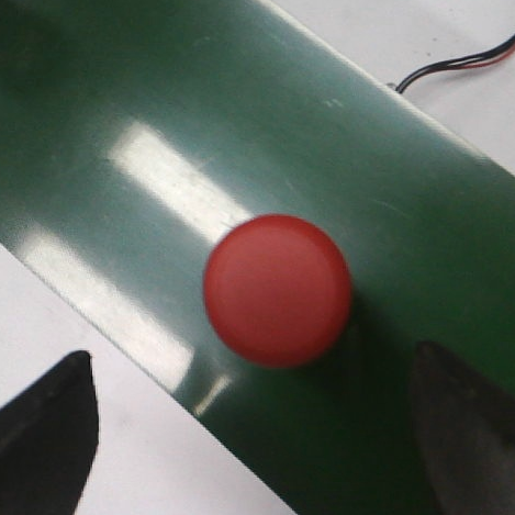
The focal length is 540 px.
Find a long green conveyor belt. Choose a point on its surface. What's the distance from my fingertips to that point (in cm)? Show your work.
Where the fingertips would meet: at (264, 389), depth ≈ 11.7 cm
Long green conveyor belt: at (108, 127), depth ≈ 22.5 cm
Ahead = object depth - fingertip depth = 22.5 - 11.7 = 10.8 cm
Right of the fingertips ≈ -6.2 cm
Down from the fingertips ≈ -7.9 cm
Distance = sqrt(ahead^2 + right^2 + down^2) = sqrt(10.8^2 + (-6.2)^2 + (-7.9)^2) = 14.7 cm
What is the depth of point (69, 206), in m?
0.224
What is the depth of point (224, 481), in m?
0.272
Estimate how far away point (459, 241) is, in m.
0.201
